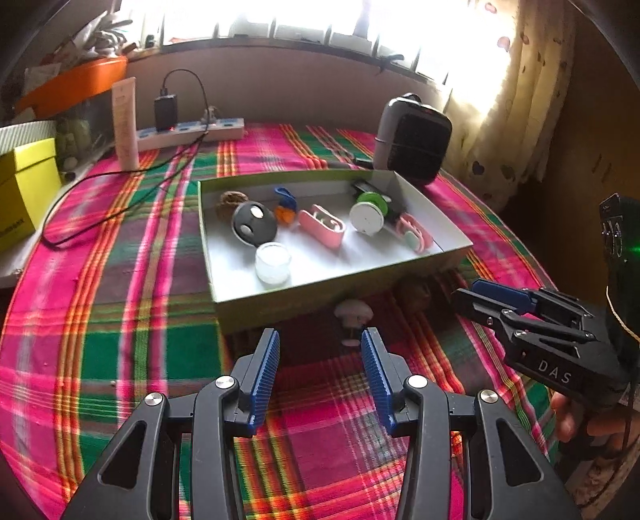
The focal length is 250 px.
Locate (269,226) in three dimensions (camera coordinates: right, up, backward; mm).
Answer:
(-44, 39, -207)

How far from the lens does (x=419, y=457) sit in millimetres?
43

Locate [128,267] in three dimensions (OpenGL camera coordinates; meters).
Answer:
(-0.164, 0.004, -0.165)

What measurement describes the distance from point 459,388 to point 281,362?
13.2 centimetres

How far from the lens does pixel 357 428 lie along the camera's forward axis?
0.12m

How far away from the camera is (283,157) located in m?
0.34

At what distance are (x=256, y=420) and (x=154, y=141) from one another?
464mm

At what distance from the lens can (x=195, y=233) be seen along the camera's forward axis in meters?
0.20

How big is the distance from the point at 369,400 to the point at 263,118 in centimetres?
62.9

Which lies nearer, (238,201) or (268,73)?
(238,201)

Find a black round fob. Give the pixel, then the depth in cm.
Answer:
(254,228), 19.8 cm

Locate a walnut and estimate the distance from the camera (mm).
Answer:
[412, 294], 178 mm

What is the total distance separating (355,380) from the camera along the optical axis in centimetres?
14.5

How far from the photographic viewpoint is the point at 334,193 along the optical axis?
0.28m

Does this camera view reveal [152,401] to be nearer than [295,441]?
Yes

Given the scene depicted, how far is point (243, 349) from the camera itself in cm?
14.5

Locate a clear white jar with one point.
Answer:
[273,263]

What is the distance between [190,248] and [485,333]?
10.95 inches

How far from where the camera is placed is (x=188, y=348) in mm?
137

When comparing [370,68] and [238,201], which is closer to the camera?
[238,201]

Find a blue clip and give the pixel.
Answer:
(285,197)
